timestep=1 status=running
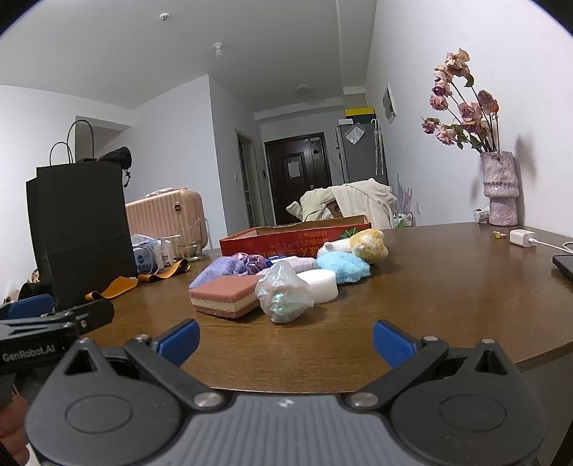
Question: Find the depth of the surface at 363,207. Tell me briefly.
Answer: Roughly 134.5 cm from the viewpoint.

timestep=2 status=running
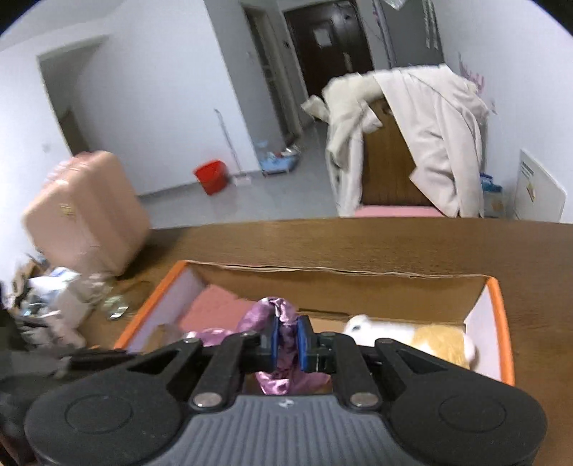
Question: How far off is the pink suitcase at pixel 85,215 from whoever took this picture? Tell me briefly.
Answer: Approximately 36.1 cm.

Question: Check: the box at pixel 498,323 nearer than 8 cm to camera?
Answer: no

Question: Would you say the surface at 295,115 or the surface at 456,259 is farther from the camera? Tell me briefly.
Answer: The surface at 295,115 is further.

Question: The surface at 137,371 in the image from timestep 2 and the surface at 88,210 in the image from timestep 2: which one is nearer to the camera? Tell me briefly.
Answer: the surface at 137,371 in the image from timestep 2

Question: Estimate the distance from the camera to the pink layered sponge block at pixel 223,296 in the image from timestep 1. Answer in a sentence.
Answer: The pink layered sponge block at pixel 223,296 in the image from timestep 1 sits about 31.0 cm away.

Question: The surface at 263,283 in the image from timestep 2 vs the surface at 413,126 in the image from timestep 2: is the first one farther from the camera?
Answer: no

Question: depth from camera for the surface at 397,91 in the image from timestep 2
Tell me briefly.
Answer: Its depth is about 63.6 cm.

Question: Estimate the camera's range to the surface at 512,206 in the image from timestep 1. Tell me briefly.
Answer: About 60.7 cm.

